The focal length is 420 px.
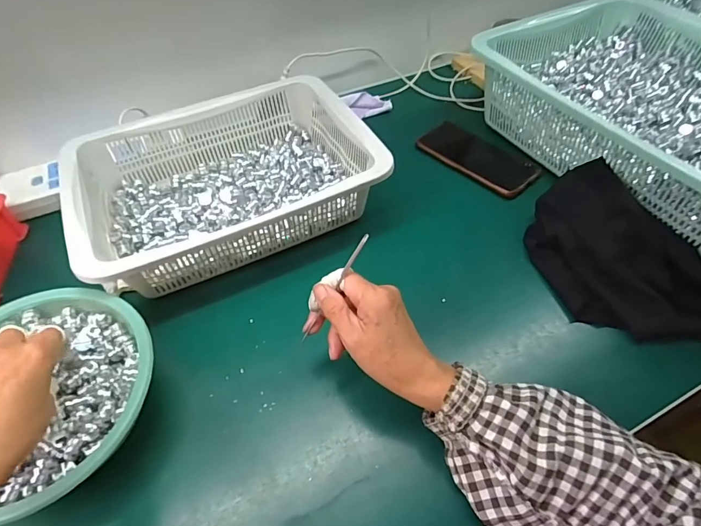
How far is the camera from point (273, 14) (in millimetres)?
631

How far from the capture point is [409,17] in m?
0.681

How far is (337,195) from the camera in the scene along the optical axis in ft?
1.443

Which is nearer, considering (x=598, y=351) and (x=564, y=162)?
(x=598, y=351)

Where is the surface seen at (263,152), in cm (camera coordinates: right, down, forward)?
(-11.9, -15.2, 58.1)

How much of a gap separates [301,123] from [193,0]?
0.212m

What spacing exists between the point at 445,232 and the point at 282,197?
8.02 inches

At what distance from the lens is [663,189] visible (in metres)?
0.434

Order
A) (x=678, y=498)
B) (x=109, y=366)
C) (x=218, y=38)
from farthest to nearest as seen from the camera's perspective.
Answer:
(x=218, y=38) → (x=109, y=366) → (x=678, y=498)

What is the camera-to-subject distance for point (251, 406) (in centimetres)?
38.1

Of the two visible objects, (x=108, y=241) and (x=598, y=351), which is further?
(x=108, y=241)

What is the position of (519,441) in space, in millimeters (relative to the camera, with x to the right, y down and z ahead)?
(119, 125, 291)

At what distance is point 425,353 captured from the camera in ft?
1.077

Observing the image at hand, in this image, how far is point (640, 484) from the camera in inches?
10.77

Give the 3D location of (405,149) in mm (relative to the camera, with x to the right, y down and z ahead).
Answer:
(81, -165, 616)

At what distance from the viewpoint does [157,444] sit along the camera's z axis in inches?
14.59

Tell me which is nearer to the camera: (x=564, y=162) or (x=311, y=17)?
(x=564, y=162)

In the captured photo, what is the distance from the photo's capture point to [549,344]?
0.414m

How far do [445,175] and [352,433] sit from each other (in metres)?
0.368

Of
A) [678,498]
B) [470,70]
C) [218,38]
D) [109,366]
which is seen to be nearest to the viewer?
[678,498]

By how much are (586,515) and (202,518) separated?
28.2cm

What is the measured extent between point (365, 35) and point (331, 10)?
0.068m

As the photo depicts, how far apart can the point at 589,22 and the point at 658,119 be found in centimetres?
20.0
